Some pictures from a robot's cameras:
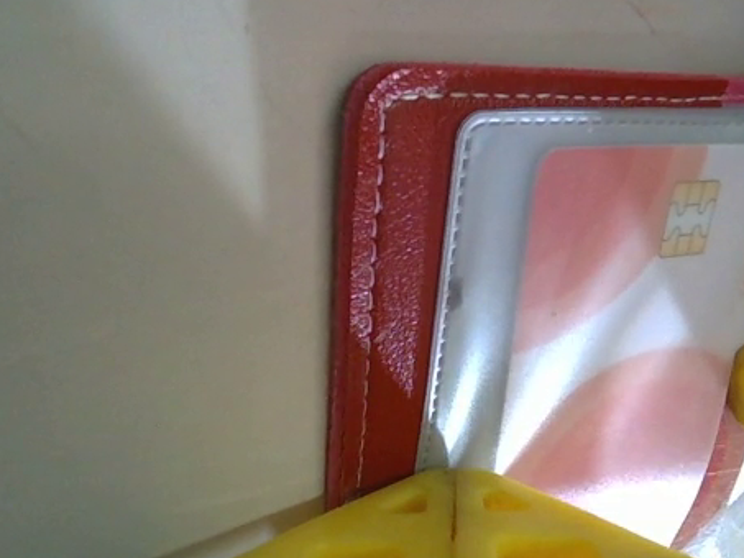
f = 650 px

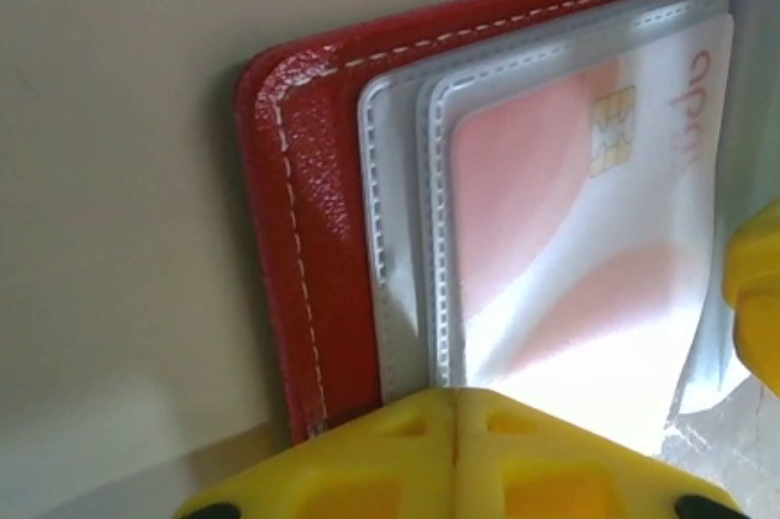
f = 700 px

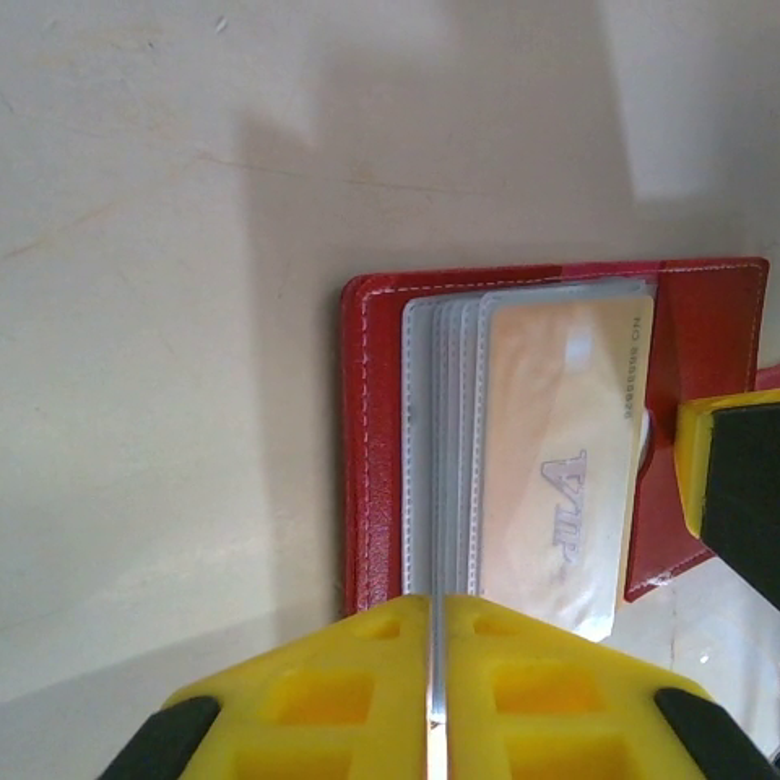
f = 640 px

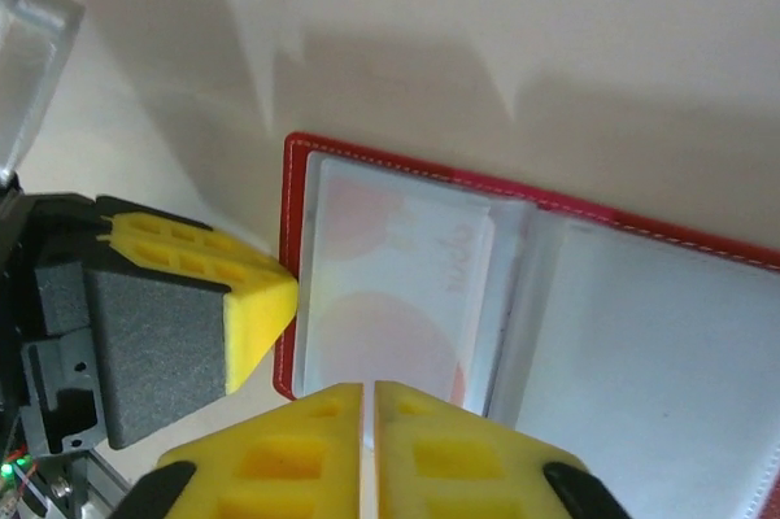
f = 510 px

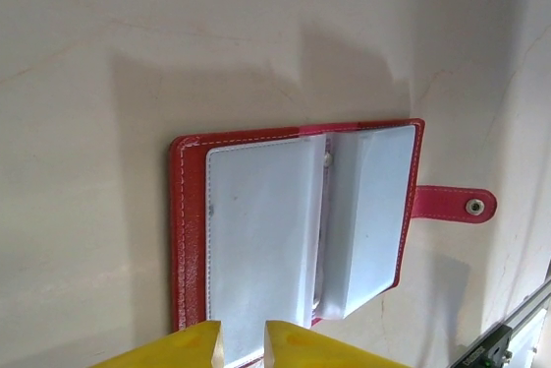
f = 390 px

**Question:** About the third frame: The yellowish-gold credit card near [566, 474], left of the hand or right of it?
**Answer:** Right.

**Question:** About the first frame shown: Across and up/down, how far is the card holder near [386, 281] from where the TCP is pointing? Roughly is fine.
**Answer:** 1 cm to the left, 4 cm up.

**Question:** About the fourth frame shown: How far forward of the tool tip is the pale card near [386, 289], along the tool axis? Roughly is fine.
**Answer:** 6 cm.

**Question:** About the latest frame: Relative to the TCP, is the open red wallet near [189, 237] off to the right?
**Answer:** No.

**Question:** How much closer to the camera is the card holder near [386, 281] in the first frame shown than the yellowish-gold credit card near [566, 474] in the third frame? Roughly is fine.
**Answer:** 7 cm.

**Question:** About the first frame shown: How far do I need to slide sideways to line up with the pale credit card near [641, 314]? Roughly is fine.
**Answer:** 3 cm to the right.

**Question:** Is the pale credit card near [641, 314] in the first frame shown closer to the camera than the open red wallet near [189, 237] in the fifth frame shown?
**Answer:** Yes.

